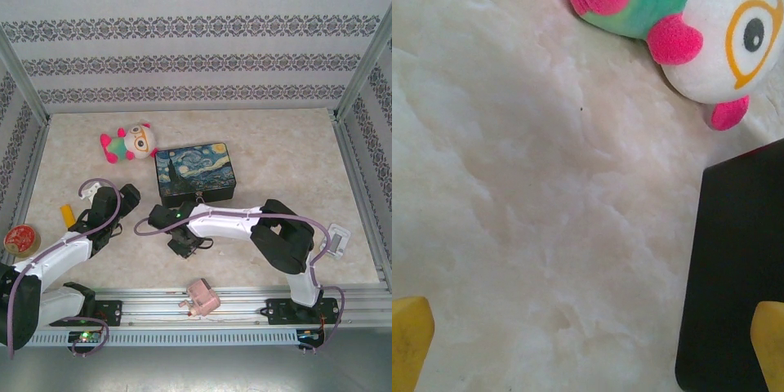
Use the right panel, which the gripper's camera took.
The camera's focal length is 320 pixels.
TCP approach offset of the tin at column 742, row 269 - 9.0 centimeters.
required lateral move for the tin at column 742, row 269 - Right.
